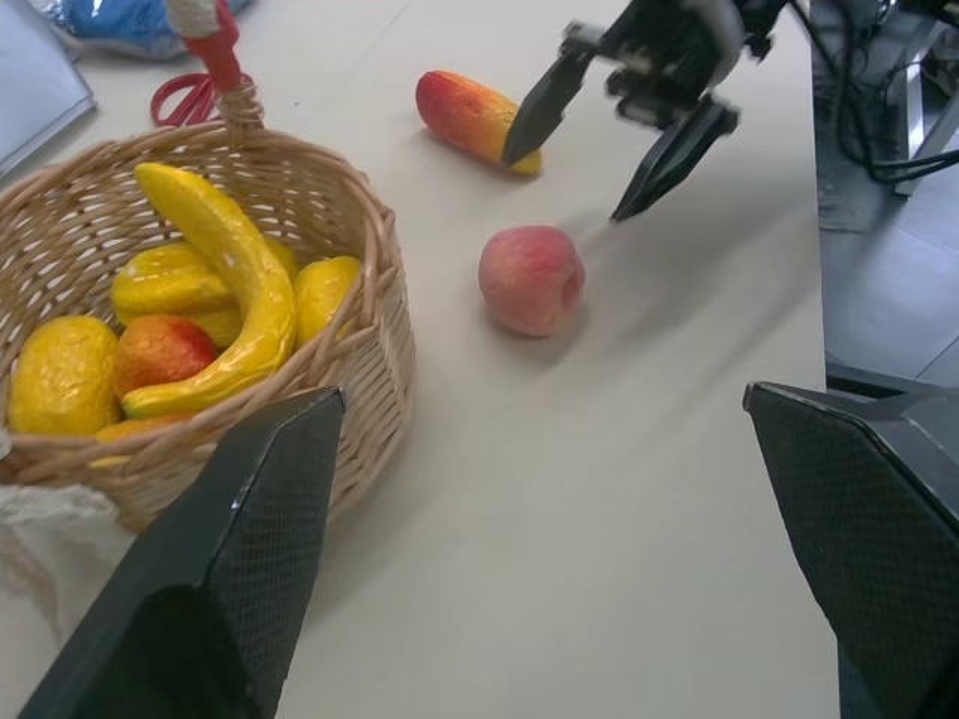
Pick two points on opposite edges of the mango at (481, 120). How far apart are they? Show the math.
Physical span ≈ 4.7 cm
Edges: (467, 153), (495, 90)
Span in the image = √((495 − 467)² + (153 − 90)²) = 69 px
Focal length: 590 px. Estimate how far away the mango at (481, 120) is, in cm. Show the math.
Depth = focal length × physical span ÷ span in the image = 590 × 4.7 ÷ 69 = 40.2 cm
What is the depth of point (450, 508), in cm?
27.4
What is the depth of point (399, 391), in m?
0.254
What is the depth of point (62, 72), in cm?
49.5
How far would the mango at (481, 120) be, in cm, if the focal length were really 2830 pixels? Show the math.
Depth = focal length × physical span ÷ span in the image = 2830 × 4.7 ÷ 69 = 192.8 cm
